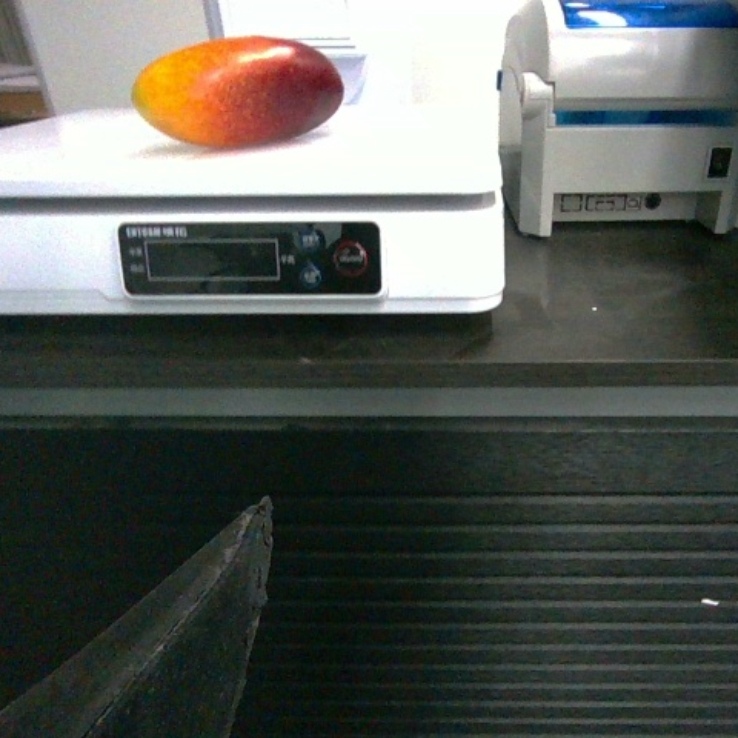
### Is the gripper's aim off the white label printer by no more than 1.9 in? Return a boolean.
false

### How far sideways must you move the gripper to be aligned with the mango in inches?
left by 5.3 in

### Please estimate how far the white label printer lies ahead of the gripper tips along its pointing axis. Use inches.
16.2 in

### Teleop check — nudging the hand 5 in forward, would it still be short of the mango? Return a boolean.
true

